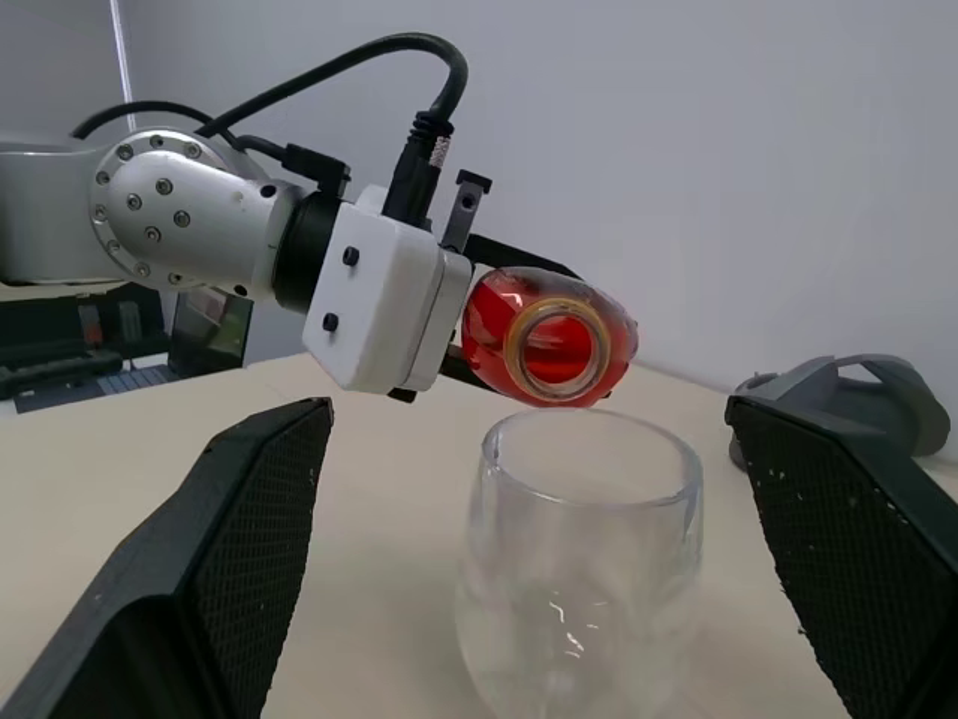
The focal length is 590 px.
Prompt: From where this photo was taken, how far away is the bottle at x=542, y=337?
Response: ~19 centimeters

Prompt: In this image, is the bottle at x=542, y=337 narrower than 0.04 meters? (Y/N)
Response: N

